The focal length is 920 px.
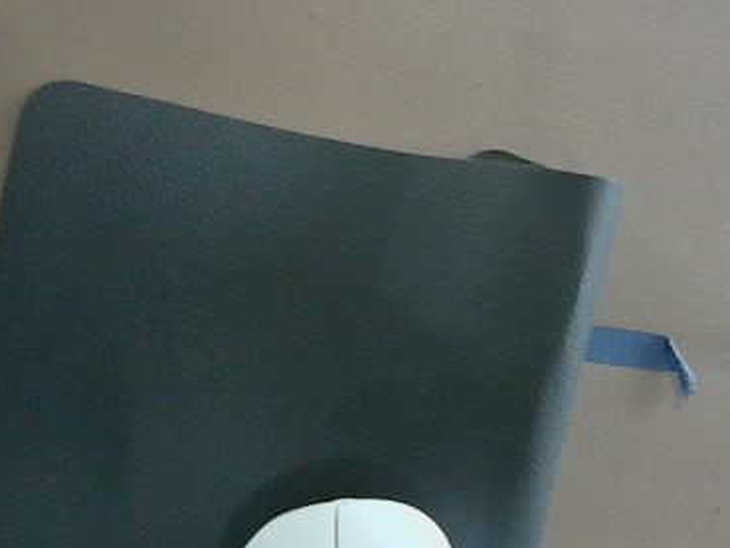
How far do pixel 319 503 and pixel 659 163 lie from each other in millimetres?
128

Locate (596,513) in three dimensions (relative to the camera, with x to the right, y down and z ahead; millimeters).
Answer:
(61, 63, 240)

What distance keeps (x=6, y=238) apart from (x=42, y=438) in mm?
49

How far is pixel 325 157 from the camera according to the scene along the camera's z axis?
0.24m

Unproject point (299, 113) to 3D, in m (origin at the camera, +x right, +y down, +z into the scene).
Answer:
(-0.017, -0.041, 0.239)

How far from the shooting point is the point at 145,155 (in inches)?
9.17

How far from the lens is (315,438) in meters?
0.23

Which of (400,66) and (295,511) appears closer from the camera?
(295,511)

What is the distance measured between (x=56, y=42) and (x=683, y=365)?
0.18m

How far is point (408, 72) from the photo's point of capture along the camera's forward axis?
243 millimetres

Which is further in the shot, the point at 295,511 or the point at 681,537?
the point at 681,537

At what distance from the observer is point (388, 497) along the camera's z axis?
23.1 cm

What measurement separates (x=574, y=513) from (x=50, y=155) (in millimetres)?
162

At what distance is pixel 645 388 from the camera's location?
244 millimetres

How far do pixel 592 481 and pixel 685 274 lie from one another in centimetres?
6.2

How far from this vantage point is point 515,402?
235 mm

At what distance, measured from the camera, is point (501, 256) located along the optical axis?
236 millimetres

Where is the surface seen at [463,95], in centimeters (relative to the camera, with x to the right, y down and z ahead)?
(2.6, -4.7, 24.4)

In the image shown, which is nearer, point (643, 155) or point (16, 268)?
point (16, 268)

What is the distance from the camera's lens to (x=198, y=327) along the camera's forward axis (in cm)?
23.1

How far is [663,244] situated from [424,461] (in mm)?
88
